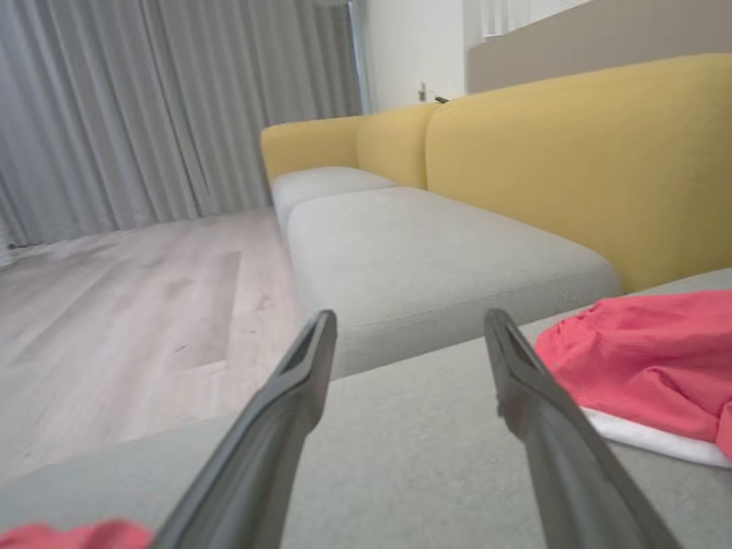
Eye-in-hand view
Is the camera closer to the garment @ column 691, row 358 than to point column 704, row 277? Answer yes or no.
yes
